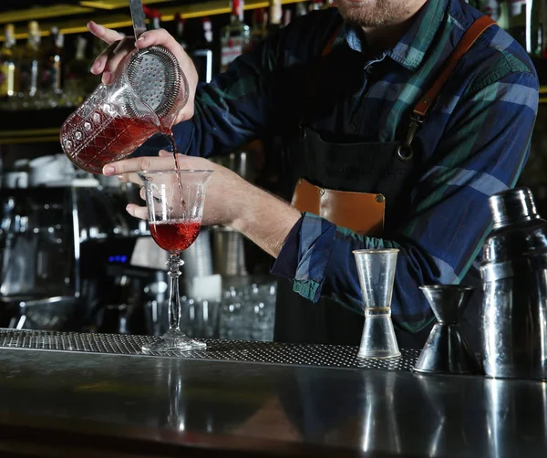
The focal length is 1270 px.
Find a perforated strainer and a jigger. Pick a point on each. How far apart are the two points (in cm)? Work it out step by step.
Perforated strainer: pixel (156, 82), depth ≈ 133.9 cm
Jigger: pixel (377, 302), depth ≈ 115.0 cm
Gap in the image plane ≈ 31.1 cm
Depth gap = 133.9 - 115.0 = 18.9 cm
Straight-line distance = √(gap in the image plane² + depth gap²) = √(31.1² + 18.9²) = 36.4 cm
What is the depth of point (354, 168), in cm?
150.3
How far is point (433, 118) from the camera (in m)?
1.43
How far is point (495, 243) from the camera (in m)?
1.04
